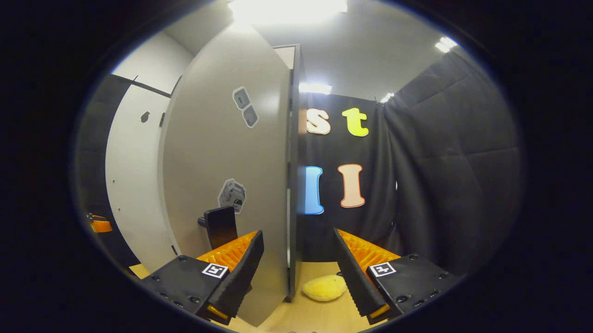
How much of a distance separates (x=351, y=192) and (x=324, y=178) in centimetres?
18.2

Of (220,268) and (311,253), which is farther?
(311,253)

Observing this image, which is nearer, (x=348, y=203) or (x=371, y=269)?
(x=371, y=269)

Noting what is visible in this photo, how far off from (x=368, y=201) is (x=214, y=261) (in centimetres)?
84.9

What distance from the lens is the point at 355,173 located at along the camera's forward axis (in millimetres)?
792

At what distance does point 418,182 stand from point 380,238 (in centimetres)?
44.1

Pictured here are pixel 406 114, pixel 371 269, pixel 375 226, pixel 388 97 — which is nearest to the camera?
pixel 371 269

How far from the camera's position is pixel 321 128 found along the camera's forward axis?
2.651ft

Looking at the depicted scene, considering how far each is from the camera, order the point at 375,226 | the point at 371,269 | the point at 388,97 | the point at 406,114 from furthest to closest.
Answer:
the point at 388,97 → the point at 375,226 → the point at 406,114 → the point at 371,269

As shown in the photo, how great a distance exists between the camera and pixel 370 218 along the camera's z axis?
0.748 m

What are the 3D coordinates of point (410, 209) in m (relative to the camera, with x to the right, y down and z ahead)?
(0.578, 0.231, 0.572)

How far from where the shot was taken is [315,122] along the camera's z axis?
802 mm

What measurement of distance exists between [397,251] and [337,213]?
483mm

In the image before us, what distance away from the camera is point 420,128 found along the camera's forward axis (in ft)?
1.662

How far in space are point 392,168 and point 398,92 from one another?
1.825 feet

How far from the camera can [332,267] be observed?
0.617m

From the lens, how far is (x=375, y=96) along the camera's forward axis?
958 mm

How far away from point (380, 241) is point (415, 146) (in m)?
0.655

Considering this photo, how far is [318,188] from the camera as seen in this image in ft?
2.258

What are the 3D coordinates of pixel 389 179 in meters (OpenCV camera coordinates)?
(0.548, 0.062, 0.762)

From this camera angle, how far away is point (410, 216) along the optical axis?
1.844 ft

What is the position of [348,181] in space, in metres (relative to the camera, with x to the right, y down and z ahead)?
(0.278, 0.068, 0.779)

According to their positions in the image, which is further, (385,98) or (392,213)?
(385,98)
